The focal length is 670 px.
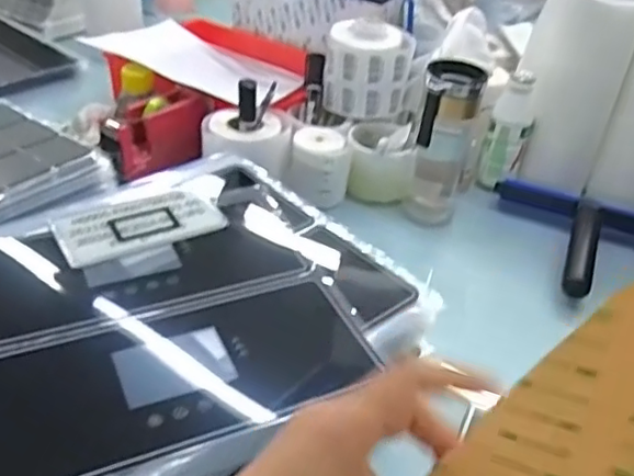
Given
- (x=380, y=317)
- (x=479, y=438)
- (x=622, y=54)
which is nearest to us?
(x=479, y=438)

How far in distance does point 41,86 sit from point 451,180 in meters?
0.655

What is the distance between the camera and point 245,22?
3.364 feet

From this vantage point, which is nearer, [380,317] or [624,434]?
[624,434]

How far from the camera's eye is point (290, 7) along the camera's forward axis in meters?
0.968

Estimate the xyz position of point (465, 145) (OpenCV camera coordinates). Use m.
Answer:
(0.169, -0.105, 0.764)

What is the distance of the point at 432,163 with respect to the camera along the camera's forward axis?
0.787m

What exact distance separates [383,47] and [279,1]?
23.9cm

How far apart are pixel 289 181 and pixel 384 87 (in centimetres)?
16.3

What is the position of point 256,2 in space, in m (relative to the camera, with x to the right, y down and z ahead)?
(-0.090, -0.348, 0.997)

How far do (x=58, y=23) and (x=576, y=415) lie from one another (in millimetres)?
1128

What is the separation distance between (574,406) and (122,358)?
34.9 cm

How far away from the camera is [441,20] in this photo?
926mm

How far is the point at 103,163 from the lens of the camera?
740 mm

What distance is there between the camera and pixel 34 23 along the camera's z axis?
1159mm

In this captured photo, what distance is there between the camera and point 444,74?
0.728 metres

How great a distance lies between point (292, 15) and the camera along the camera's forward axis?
0.977m

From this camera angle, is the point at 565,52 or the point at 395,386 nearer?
the point at 395,386

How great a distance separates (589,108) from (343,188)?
31.3cm

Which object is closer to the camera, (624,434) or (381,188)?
(624,434)

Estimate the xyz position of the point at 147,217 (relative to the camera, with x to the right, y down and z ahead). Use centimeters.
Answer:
(-16.0, -1.9, 63.4)

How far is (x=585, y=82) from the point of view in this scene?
806 millimetres

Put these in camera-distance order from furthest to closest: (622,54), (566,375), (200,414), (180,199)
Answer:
(622,54), (180,199), (200,414), (566,375)
